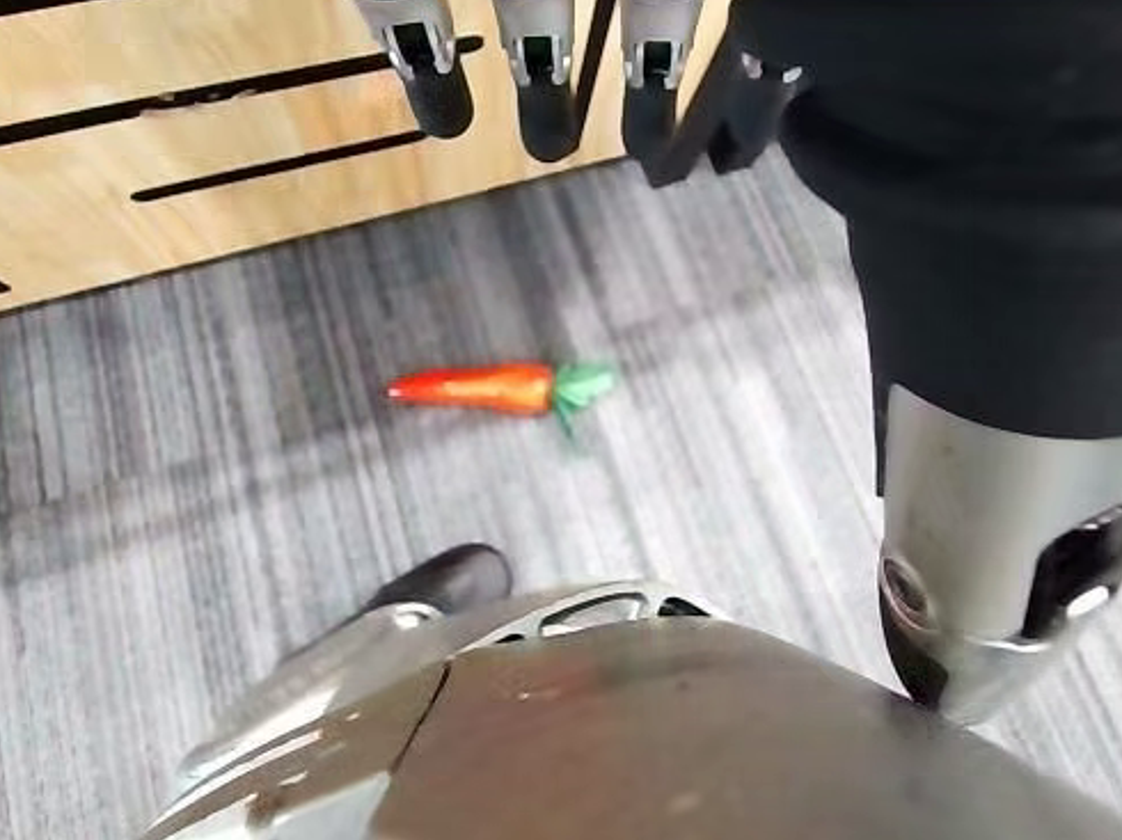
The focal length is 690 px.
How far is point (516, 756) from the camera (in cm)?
10.3
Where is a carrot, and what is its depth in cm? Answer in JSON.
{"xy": [477, 392], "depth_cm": 60.4}
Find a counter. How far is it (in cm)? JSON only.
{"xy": [74, 46], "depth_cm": 33.8}
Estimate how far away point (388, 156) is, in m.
0.513
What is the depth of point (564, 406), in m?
0.622
